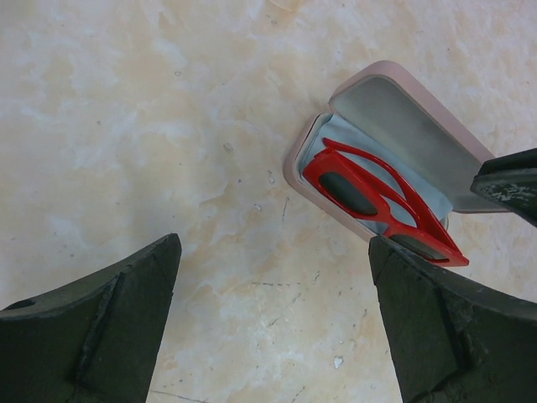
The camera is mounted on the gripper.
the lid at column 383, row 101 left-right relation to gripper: Right.
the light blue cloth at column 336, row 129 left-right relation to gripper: Right.
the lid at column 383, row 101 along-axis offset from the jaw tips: 116 millimeters.
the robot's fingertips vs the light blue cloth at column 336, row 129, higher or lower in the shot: Lower.
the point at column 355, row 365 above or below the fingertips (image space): Below.
